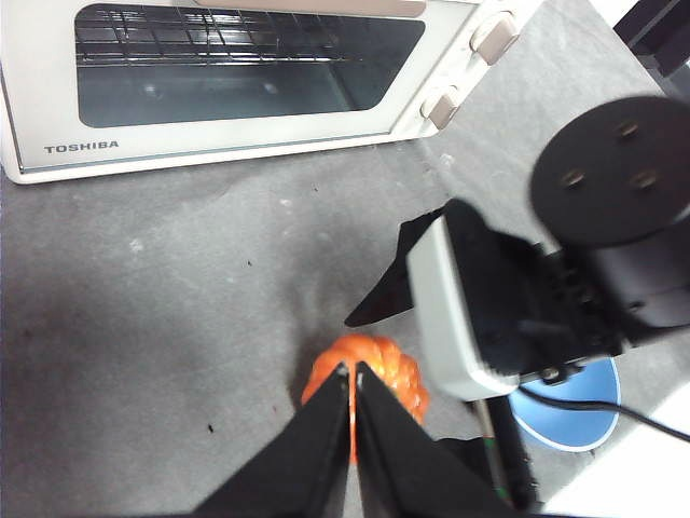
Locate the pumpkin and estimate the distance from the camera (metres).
<384, 366>, 0.318m
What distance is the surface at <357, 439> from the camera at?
0.105m.
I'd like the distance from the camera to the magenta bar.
No magenta bar visible.
